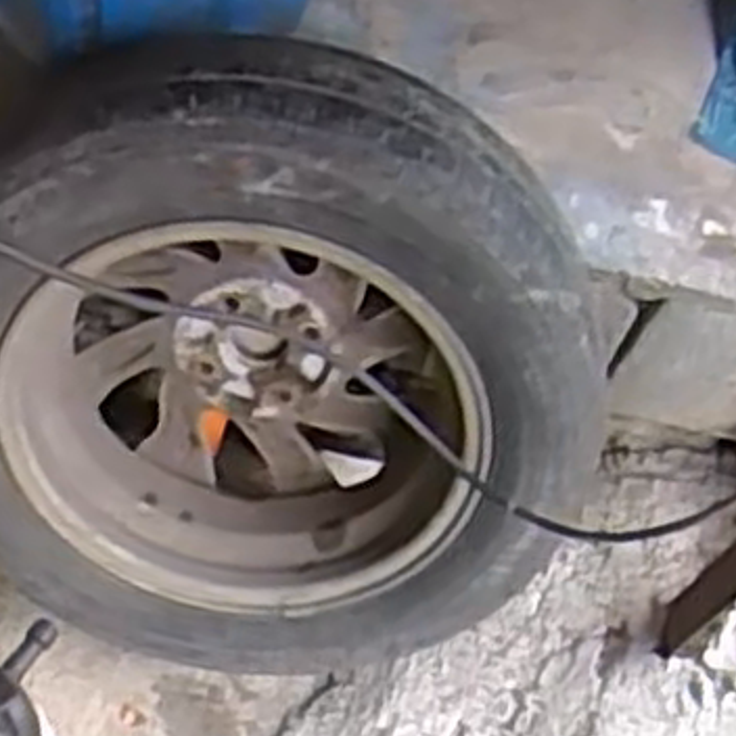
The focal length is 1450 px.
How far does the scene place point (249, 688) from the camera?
4.443ft

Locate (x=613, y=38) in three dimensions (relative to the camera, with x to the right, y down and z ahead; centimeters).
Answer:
(22.7, -30.5, 136.6)

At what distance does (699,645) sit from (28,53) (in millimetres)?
761

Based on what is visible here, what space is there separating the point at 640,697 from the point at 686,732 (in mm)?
51

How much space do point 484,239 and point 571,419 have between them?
0.551 ft

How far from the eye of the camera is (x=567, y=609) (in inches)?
53.71

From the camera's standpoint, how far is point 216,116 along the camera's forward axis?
975mm

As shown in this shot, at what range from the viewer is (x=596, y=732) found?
4.131 ft

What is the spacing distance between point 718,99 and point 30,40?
628 millimetres

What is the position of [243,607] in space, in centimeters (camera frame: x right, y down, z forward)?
(-10.7, 20.6, 124.1)

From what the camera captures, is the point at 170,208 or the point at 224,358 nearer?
the point at 170,208

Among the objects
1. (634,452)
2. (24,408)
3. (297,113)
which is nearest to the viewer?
(297,113)

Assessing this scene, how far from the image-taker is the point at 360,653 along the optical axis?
50.42 inches

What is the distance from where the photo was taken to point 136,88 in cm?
100.6

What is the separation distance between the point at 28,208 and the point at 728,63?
0.693m

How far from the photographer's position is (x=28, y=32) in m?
1.106

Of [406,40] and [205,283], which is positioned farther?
[406,40]

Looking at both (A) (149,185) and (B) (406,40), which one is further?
(B) (406,40)

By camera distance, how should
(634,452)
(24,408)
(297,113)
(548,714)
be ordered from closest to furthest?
(297,113) → (24,408) → (548,714) → (634,452)

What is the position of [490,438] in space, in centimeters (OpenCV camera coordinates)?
(9.4, 5.4, 112.8)

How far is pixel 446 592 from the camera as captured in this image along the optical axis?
1203mm

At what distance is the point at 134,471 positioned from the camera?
127.2 centimetres

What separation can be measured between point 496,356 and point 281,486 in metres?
0.343
